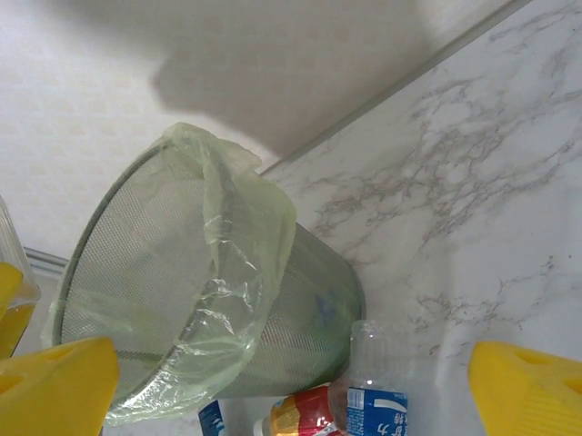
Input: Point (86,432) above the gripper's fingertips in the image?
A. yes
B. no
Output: B
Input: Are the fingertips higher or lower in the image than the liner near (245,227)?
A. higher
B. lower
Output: B
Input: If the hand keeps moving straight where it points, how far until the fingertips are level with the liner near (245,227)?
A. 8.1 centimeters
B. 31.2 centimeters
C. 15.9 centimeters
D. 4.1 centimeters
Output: C
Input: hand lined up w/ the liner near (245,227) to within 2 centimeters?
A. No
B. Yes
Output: A
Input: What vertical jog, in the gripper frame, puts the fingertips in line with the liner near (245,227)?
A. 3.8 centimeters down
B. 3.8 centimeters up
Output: A
